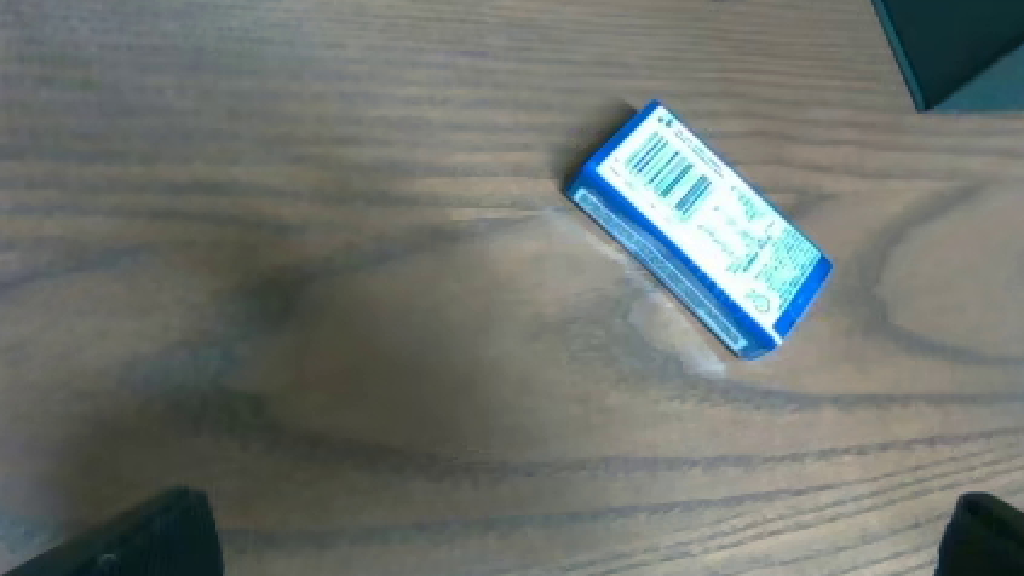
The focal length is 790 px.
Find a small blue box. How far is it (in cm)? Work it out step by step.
Location: (659, 192)
Endpoints: (609, 143), (797, 320)
Size in pixels = sqrt((797 - 609)**2 + (320 - 143)**2) = 258 px
Actual size ~ 7.5 cm
Distance from the camera = focal length * actual size / size in pixels = 790 * 7.5 / 258 = 23.0 cm
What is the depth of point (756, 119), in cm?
28.3
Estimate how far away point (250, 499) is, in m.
0.182
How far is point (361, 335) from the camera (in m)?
0.205
